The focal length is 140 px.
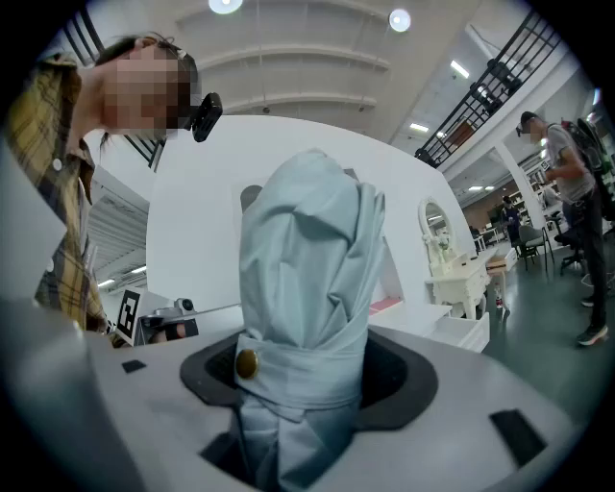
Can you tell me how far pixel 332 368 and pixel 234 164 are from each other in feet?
4.70

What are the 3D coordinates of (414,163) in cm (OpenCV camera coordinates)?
(158.1, -127.5, 169.2)

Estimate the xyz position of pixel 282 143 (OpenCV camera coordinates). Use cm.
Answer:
(-25.4, -107.3, 127.3)

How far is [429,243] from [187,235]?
7.138 ft

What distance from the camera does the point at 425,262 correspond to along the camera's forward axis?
4.115 feet

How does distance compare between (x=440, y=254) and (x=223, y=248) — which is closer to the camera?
(x=223, y=248)

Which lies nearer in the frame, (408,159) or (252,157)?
(252,157)

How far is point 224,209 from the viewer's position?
0.95 meters

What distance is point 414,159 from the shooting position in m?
1.73

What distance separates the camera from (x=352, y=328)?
7.0cm

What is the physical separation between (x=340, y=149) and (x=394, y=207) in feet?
2.89

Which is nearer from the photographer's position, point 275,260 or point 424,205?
point 275,260

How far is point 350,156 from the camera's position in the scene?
143.8 centimetres

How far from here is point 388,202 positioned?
134.9cm

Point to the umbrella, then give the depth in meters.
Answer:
(308, 279), 0.075 meters

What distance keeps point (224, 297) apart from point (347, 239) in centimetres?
100.9

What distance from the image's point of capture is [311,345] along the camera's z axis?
67 mm

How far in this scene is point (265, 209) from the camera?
0.08m
